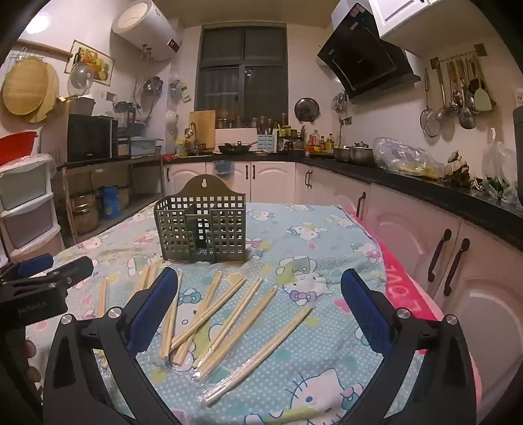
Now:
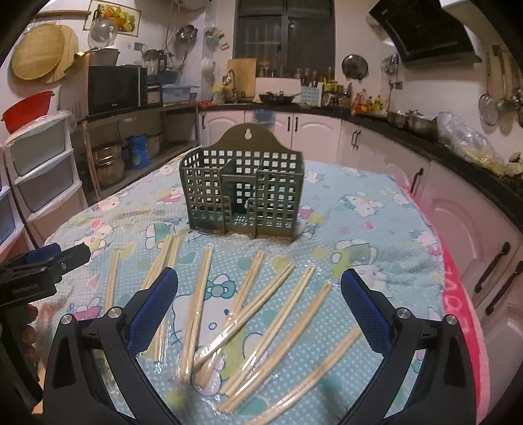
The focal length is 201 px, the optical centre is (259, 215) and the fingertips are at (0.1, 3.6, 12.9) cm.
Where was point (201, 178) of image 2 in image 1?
[170, 219]
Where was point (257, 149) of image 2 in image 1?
[212, 195]
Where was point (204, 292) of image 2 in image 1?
[177, 300]
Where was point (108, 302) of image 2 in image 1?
[101, 312]
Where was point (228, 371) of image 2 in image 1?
[198, 351]
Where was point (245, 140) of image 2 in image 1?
[202, 188]
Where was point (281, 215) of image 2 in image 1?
[233, 243]
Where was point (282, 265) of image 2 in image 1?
[236, 279]
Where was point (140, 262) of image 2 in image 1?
[125, 285]
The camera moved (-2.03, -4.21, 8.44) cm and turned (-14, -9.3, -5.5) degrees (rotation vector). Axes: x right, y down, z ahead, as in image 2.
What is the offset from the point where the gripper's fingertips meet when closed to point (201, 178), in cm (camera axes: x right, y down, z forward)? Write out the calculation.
Match in image 1: (170, 219)
Lens distortion: too large to triangulate
Estimated depth ≈ 27.8 cm
Right of the camera ≈ -8.3 cm
Down from the camera ≈ -5.3 cm
From the fingertips = (right, down, depth) - fingertips = (-8.3, -5.3, 27.8) - (0.1, 3.6, 12.9) = (-8.4, -8.9, 14.9) cm
If I closed now, would that point be between the fingertips? no
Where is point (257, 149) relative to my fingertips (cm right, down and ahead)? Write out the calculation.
Match in image 1: (212, 195)
Lens distortion: small
Corrected for the turn = (212, 195) rotated by (14, 9.3, 5.5) degrees = (248, 141)
Parallax in x = 248 - 257 = -9 px, too small to triangulate
Estimated depth ≈ 31.4 cm
Right of the camera ≈ -0.4 cm
Down from the camera ≈ -10.6 cm
From the fingertips = (right, down, depth) - fingertips = (-0.4, -10.6, 31.4) - (0.1, 3.6, 12.9) = (-0.5, -14.2, 18.5) cm
If I closed now, would that point be between the fingertips? no
